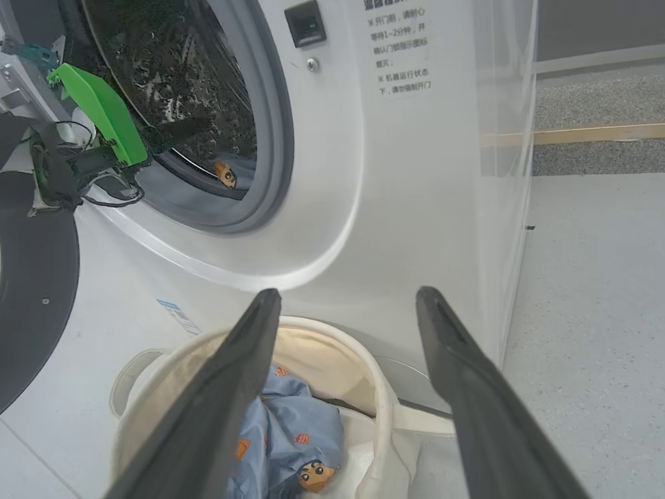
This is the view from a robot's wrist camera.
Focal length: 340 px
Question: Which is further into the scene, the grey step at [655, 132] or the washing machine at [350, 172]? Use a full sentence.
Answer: When the grey step at [655, 132] and the washing machine at [350, 172] are compared by camera distance, the farther is the grey step.

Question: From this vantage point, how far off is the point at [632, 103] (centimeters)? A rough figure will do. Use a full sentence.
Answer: The z-distance from the camera to the point at [632, 103] is 69 cm.

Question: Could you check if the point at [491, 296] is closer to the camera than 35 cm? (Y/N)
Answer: Y

